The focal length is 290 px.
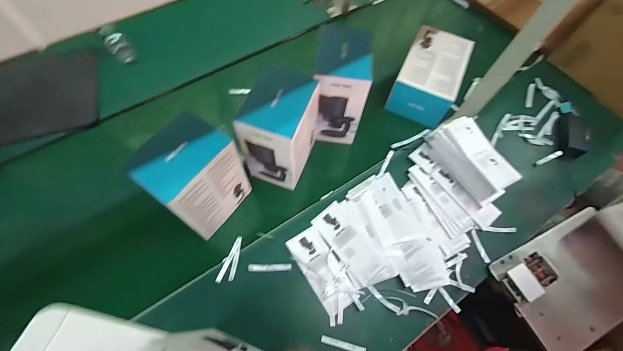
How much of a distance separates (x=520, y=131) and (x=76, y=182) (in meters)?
1.224

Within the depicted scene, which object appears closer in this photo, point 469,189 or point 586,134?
point 469,189

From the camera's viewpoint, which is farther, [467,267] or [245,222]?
[245,222]

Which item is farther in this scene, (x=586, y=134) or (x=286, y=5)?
(x=286, y=5)

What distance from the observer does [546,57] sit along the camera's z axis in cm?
93.1

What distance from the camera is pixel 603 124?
2.743ft

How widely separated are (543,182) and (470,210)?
21.7 centimetres

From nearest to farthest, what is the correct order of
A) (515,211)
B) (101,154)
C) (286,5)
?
(515,211) → (101,154) → (286,5)

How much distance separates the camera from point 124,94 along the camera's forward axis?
35.24 inches

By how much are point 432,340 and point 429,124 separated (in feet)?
3.343

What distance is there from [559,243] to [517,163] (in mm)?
218

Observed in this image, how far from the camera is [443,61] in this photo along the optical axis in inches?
30.14

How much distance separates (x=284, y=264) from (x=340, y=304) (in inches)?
5.61

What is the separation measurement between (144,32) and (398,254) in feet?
3.081

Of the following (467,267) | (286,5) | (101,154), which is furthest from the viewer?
(286,5)

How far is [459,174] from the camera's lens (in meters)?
0.722

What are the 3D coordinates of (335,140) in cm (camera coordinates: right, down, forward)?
(6.4, -9.1, 77.3)

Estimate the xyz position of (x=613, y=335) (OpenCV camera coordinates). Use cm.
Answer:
(109.0, 57.5, 105.7)

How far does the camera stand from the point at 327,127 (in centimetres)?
73.8

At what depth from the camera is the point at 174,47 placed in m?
0.957

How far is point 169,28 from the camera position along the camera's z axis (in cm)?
91.7

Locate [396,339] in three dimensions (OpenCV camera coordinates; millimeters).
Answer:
(172, 329, 591)

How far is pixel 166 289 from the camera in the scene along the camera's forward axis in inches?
26.72
